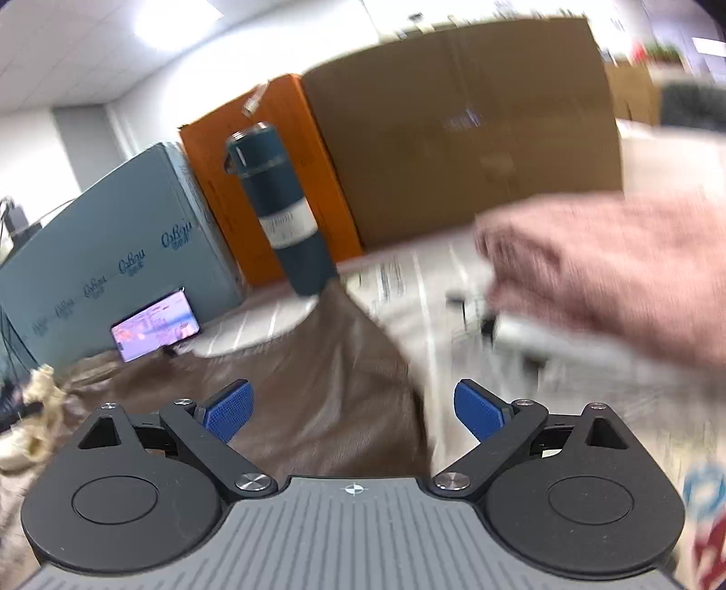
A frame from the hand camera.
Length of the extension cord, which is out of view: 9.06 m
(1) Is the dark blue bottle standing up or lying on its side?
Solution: The bottle is standing upright, though it looks tilted in the photo.
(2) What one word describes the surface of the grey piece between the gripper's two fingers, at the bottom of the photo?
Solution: Ridged
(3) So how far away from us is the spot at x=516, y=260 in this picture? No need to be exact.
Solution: Approximately 0.20 metres
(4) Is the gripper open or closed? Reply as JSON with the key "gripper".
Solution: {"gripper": "open"}
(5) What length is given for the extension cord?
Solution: 9.06 m
